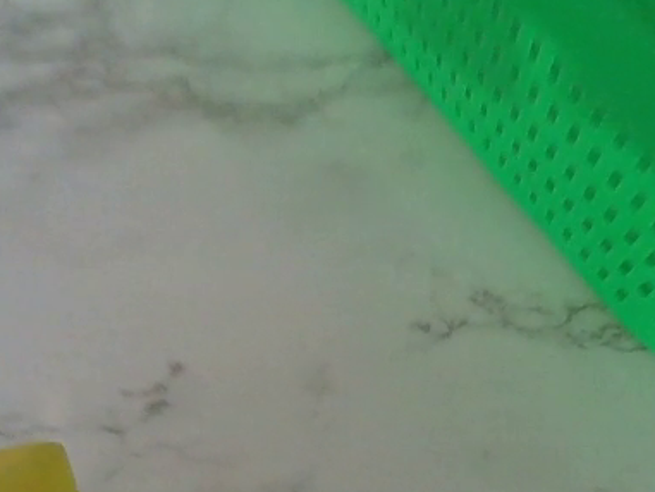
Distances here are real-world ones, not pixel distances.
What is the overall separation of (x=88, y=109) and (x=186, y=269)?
65mm

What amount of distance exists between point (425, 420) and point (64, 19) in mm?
178

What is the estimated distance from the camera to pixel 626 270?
167 millimetres

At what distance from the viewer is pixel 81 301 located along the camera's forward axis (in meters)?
0.185

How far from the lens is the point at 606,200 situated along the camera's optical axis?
0.518ft

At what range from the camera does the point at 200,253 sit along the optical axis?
19.5 centimetres

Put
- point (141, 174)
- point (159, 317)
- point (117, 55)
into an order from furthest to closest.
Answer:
point (117, 55), point (141, 174), point (159, 317)

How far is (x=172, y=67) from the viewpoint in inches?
9.04

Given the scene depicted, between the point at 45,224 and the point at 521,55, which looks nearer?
the point at 521,55

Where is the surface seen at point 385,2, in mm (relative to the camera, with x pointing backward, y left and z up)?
(-211, -19, 77)

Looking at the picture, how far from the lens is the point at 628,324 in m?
0.182

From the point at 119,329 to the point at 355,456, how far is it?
0.069 metres

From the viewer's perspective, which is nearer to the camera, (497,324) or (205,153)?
(497,324)

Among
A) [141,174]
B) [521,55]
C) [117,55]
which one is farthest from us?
[117,55]

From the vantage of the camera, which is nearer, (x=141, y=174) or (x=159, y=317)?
(x=159, y=317)

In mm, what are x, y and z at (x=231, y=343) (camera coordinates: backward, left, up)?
(-182, 25, -25)

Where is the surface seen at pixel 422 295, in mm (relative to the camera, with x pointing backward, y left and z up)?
(-194, -27, -14)

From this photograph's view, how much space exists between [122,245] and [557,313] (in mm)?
126

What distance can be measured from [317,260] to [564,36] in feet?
0.315

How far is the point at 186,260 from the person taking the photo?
19.4 centimetres

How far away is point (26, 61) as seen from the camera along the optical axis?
226 mm

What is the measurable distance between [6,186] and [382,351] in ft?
0.381

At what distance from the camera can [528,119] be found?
172 millimetres
